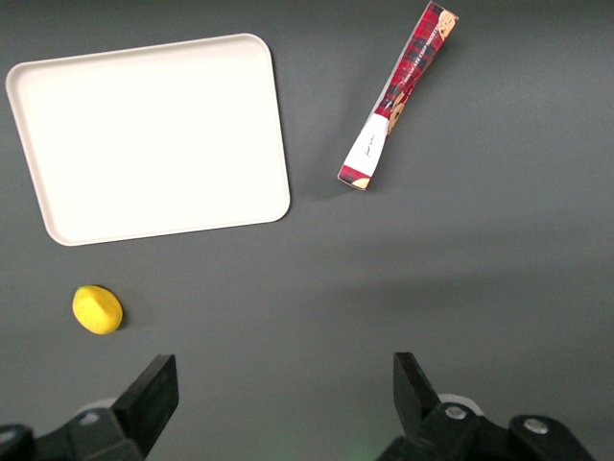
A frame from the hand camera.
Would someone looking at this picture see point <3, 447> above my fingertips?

No

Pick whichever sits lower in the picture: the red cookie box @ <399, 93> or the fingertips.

The fingertips

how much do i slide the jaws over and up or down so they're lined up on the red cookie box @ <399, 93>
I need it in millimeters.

Right by 123 millimeters, up by 174 millimeters

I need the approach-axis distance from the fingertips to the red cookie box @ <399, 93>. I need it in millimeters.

Approximately 318 millimeters

